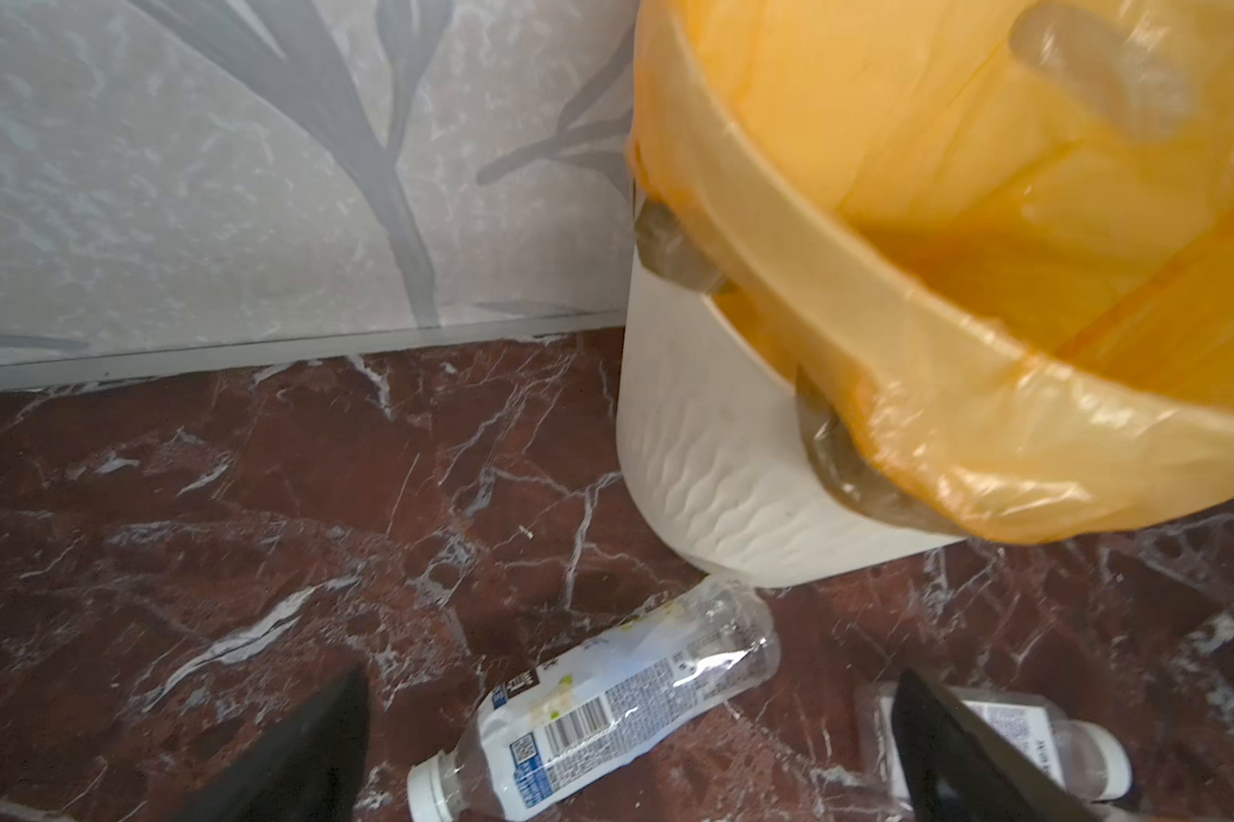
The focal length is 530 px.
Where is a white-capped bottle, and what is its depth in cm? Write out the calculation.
Position in the image: (557, 727)
Edge pixels: (410, 810), (768, 609)
Span in the image = sqrt((768 - 410)^2 + (810 - 609)^2) = 411 px
Real span: about 21.5 cm
Distance = focal length * real span / span in the image = 530 * 21.5 / 411 = 27.7 cm
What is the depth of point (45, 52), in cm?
24.6
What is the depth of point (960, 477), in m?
0.130
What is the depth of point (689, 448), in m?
0.254
